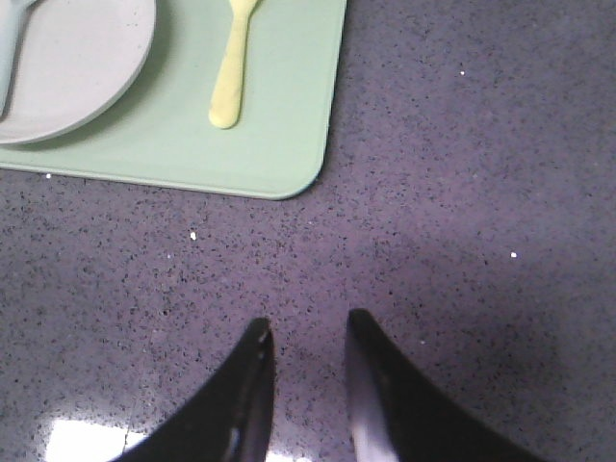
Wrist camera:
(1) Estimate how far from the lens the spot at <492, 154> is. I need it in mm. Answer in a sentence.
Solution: The camera is separated from the spot at <492, 154> by 343mm.
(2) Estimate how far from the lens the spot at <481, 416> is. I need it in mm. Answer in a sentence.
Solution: The camera is separated from the spot at <481, 416> by 288mm.
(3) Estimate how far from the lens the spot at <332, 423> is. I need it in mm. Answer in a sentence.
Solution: The camera is separated from the spot at <332, 423> by 290mm.
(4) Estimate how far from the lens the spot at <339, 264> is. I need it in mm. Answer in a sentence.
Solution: The camera is separated from the spot at <339, 264> by 321mm.
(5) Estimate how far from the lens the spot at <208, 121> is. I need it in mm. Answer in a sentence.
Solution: The camera is separated from the spot at <208, 121> by 360mm.
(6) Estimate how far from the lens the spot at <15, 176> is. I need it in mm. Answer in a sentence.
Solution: The camera is separated from the spot at <15, 176> by 354mm.
